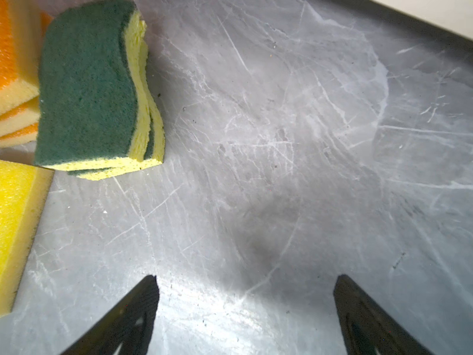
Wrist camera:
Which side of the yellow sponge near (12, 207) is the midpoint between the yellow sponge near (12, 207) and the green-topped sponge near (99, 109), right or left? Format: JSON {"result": "right"}
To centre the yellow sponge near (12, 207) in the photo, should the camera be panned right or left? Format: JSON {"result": "left"}
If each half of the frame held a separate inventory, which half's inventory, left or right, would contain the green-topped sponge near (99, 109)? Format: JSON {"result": "left"}
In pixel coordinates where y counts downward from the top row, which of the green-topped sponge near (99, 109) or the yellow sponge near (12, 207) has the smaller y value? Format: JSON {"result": "the green-topped sponge"}
